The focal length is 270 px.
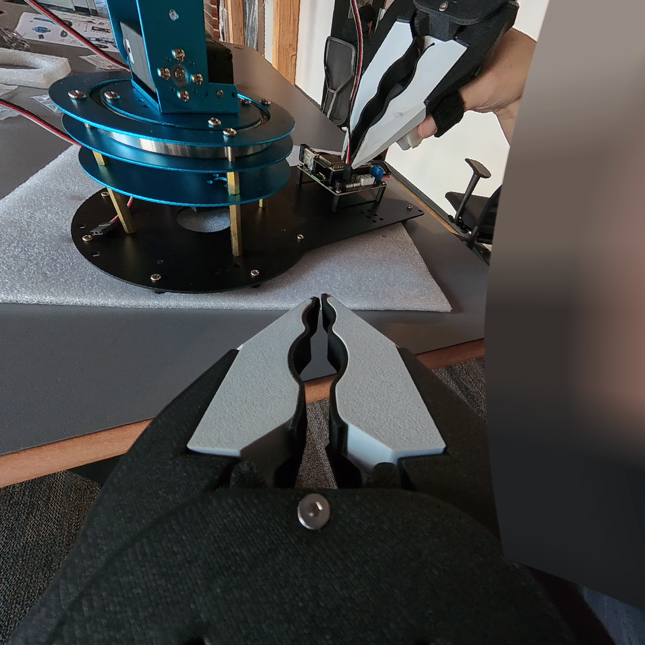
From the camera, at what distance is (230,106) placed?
5.84 inches

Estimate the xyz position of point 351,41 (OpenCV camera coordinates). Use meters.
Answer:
(0.296, -2.833, 2.724)

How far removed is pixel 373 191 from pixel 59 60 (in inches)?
20.09

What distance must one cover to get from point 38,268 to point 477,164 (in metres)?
2.13

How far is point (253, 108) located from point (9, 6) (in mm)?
1056

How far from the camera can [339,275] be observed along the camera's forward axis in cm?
19.8

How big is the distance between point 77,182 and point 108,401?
0.676ft

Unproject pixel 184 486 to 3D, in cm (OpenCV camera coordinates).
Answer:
(-2.9, 3.5, 5.8)

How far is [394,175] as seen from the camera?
326.9 cm

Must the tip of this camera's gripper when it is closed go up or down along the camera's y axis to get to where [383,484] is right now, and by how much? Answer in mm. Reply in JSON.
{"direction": "down", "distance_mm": 48}

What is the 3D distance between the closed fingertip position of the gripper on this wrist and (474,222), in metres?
2.00

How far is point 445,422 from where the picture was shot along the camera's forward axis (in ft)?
0.23

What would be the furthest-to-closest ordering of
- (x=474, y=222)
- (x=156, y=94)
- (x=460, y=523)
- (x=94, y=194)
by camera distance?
(x=474, y=222), (x=94, y=194), (x=156, y=94), (x=460, y=523)

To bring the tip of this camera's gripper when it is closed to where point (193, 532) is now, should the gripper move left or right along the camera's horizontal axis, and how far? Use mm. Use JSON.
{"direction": "left", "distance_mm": 22}

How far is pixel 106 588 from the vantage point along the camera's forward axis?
0.137 feet

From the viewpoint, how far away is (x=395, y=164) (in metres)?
3.26

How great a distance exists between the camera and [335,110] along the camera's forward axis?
2980mm

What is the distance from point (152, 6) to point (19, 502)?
1.35 meters

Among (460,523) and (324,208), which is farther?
(324,208)

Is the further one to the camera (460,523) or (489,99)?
(489,99)

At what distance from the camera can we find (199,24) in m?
0.12

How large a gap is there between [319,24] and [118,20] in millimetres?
6151

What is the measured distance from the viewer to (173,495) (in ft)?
0.18

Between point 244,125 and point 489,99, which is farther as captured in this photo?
point 489,99

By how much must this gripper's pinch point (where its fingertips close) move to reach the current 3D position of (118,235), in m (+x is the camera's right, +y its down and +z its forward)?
(-0.131, -0.042, 0.022)

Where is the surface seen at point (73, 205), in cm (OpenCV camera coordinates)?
(-18.3, -8.6, 19.9)

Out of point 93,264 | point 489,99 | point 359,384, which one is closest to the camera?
point 359,384
